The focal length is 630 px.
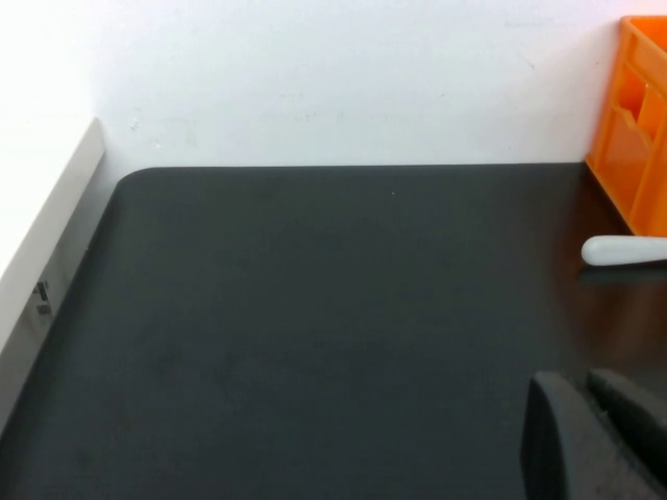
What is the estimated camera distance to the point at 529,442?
111mm

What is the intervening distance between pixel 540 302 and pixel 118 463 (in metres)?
0.279

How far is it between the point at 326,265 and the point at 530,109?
0.772ft

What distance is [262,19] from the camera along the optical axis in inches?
19.57

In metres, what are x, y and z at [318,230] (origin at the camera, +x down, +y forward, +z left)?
(-0.022, 0.489, 0.009)

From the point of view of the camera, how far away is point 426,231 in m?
0.487

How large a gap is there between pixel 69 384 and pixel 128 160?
26.0 cm

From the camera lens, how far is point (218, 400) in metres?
0.360

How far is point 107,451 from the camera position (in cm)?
33.5

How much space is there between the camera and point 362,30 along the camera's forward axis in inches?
19.75

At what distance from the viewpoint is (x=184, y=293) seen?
0.432 metres

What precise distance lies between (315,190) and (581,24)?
248 millimetres

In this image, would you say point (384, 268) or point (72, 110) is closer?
point (384, 268)

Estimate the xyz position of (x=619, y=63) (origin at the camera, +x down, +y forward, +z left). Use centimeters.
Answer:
(-15.6, 50.7, -23.1)

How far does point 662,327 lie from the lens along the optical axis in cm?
40.5

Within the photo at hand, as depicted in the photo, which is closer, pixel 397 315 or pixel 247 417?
pixel 247 417

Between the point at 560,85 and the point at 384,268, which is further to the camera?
the point at 560,85
